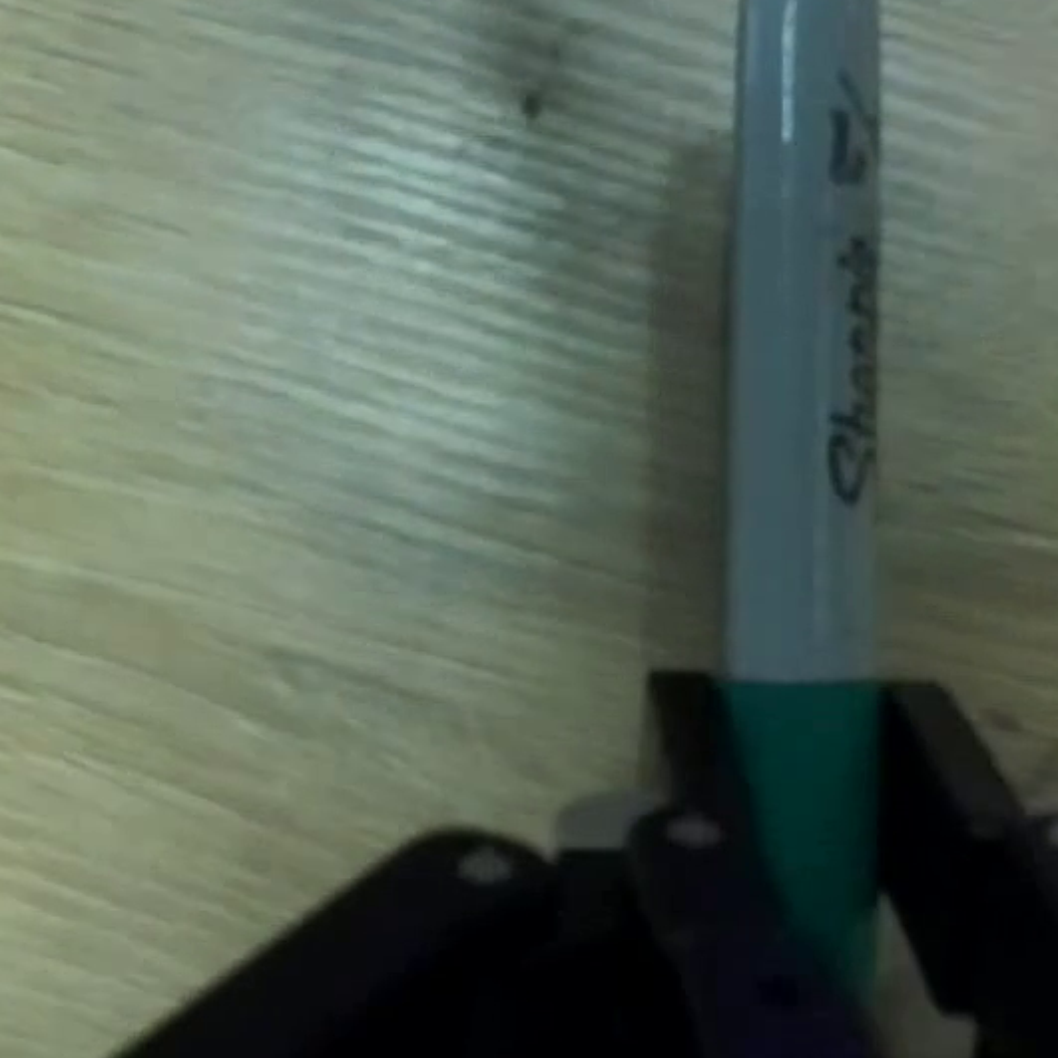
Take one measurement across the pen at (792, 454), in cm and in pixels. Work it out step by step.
Physical size ≈ 1.6 cm
Endpoints: (731, 454), (878, 455)
Size in the image = √((878 - 731)² + (455 - 454)²) = 147 px
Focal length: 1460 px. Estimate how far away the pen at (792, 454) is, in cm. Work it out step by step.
Distance = focal length × physical size / size in the image = 1460 × 1.6 / 147 = 15.9 cm
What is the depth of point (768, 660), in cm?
15.6
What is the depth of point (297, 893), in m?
0.20
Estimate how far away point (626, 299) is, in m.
0.20
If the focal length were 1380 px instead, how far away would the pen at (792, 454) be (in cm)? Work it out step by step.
Distance = focal length × physical size / size in the image = 1380 × 1.6 / 147 = 15.0 cm
